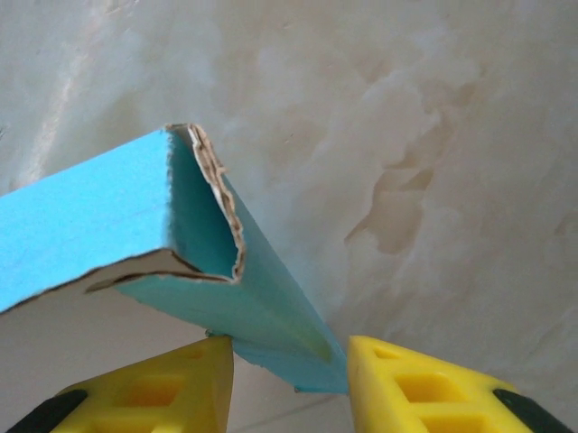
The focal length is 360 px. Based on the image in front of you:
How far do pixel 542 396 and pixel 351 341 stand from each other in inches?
6.38

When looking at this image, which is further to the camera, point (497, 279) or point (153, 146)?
point (497, 279)

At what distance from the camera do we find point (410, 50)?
0.438 ft

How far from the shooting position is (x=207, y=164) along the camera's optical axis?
0.062m

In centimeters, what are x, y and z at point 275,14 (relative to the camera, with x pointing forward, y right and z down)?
(12.8, -0.5, -7.4)

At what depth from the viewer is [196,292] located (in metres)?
0.063

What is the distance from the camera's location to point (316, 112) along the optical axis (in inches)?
5.44

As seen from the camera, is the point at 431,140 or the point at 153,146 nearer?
the point at 153,146

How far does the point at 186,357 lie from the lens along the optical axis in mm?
78

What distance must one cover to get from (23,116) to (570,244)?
0.235 m

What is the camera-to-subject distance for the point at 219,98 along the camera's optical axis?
0.135 metres

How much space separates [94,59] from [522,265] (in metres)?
0.197

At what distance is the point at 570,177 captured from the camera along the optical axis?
150 mm

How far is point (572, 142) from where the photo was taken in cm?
14.6

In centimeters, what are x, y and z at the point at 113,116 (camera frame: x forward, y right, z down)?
(13.4, -6.7, -3.9)

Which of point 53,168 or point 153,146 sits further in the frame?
point 53,168

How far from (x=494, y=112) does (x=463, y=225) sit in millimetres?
48

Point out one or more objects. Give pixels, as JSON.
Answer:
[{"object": "teal wall", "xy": [272, 306]}]
